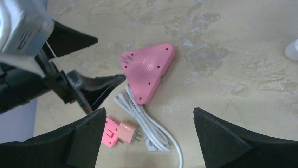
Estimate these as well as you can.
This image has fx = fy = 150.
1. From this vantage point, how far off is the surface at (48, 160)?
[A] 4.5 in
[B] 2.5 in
B
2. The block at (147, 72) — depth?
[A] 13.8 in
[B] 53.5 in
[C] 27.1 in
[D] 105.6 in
A
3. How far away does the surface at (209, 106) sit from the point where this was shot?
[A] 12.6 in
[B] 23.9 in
A
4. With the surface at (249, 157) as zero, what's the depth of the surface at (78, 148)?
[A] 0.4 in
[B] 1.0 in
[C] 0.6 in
B
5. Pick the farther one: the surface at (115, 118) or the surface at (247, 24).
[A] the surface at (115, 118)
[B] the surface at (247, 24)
A
